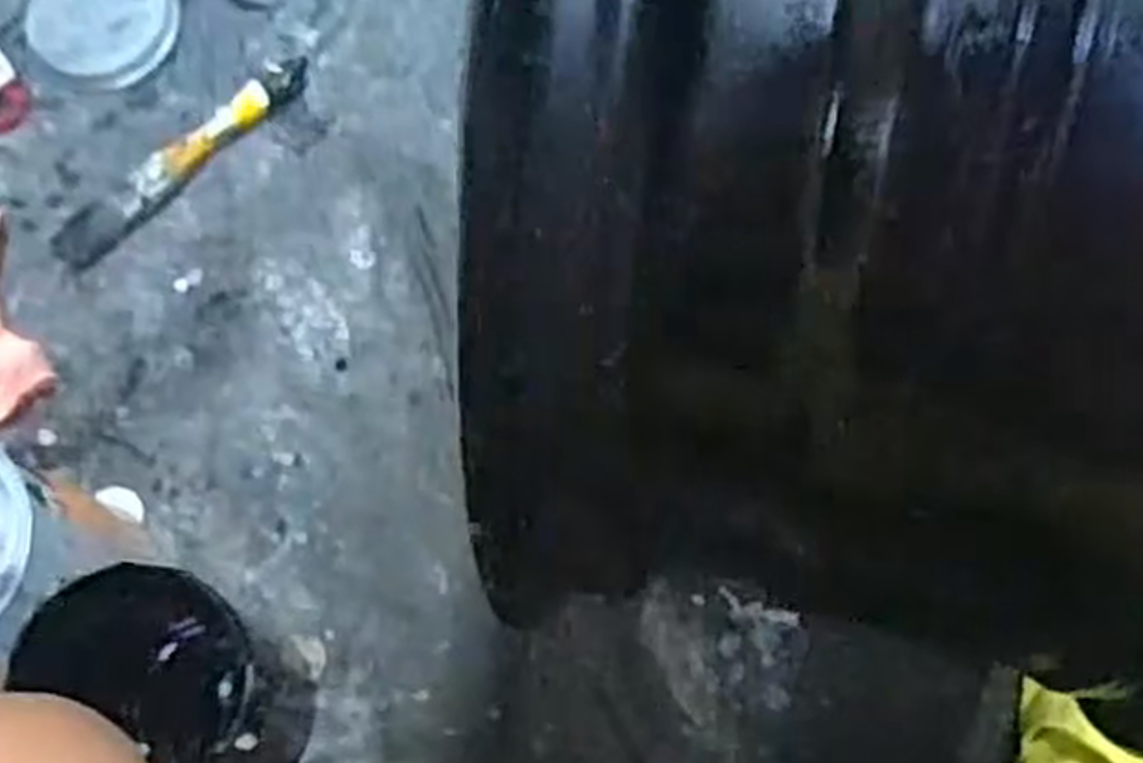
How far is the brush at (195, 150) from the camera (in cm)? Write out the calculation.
Edge pixels: (58, 259), (308, 66)
True size across the line of sight ~ 18.2 cm
Size in pixels = sqrt((308 - 58)**2 + (259 - 66)**2) = 316 px
Focal length ~ 1340 px
Distance = focal length * true size / size in pixels = 1340 * 18.2 / 316 = 77.2 cm
